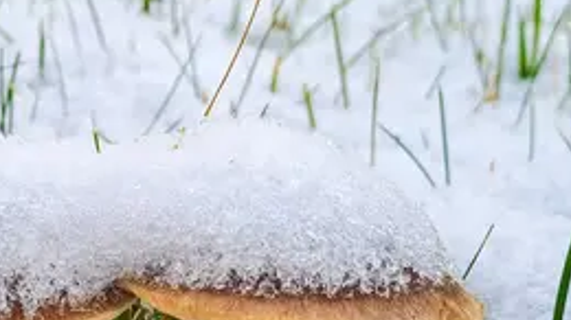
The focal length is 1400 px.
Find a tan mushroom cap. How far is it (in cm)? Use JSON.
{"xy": [321, 314], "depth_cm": 26.6}
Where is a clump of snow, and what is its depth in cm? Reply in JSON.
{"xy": [124, 224], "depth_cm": 28.2}
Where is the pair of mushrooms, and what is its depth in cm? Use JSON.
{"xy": [214, 312], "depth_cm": 26.6}
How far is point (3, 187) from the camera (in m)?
0.284
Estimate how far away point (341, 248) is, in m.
0.272
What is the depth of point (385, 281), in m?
0.272
